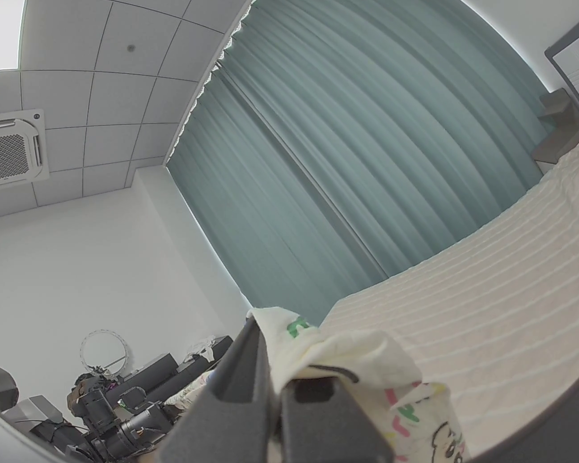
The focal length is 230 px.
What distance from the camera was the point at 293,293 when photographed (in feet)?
7.81

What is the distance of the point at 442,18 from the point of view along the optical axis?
3.064ft

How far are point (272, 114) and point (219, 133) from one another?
71.4 cm

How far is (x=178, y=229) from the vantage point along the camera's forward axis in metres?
2.64

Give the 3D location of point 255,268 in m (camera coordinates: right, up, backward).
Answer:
(-0.364, -0.415, -2.551)

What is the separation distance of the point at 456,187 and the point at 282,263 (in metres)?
1.64

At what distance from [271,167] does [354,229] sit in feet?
2.95

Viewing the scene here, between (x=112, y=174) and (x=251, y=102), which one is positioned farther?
(x=112, y=174)

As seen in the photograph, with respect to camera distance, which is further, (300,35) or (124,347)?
(124,347)

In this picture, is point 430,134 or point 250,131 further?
point 250,131

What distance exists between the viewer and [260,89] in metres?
1.78

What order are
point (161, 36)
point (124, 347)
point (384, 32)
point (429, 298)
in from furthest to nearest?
point (124, 347) > point (161, 36) > point (384, 32) > point (429, 298)

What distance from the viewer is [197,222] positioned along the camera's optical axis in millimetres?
2861

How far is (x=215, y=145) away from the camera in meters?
2.29

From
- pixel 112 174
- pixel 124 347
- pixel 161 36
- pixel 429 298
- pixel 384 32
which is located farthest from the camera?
pixel 112 174

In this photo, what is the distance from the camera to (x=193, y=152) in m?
2.52

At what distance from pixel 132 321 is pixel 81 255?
954 millimetres

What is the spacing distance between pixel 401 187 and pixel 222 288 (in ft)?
7.08

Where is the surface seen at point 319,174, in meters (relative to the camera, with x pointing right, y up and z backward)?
(0.240, 0.448, -1.804)

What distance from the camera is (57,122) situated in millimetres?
1277

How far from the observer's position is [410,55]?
3.764 ft

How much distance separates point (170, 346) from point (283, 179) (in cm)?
216.4

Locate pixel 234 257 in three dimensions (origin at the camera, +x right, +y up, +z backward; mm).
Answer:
(-632, -309, -2678)
